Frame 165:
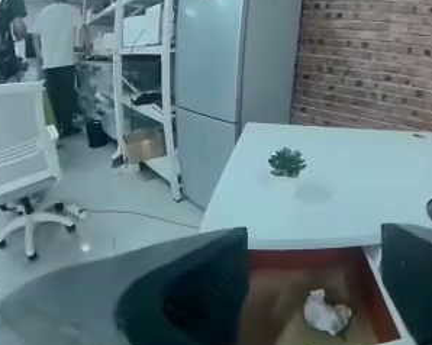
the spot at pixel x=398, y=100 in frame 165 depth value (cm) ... 82.6
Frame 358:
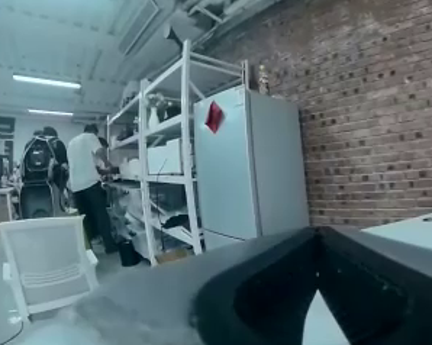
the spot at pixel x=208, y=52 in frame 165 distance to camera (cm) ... 98.1
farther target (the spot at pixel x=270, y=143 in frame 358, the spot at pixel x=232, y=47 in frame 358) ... spot at pixel x=232, y=47 in frame 358
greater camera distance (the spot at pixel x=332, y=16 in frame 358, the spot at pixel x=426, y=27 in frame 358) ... spot at pixel x=332, y=16 in frame 358
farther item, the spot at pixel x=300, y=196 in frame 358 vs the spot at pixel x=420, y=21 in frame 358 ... spot at pixel x=300, y=196 in frame 358
